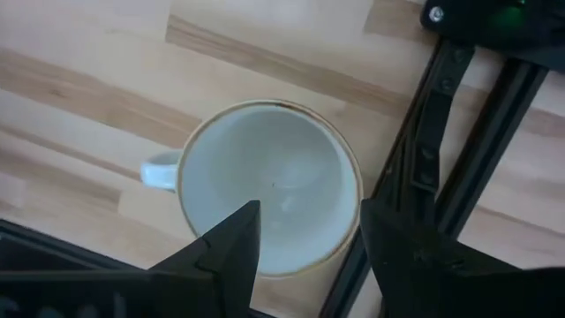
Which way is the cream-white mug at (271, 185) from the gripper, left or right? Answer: left
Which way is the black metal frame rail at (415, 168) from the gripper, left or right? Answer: right
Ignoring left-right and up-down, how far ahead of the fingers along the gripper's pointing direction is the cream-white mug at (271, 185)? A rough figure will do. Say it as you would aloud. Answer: thirteen centimetres
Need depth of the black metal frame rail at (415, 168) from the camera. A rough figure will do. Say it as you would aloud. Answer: nineteen centimetres
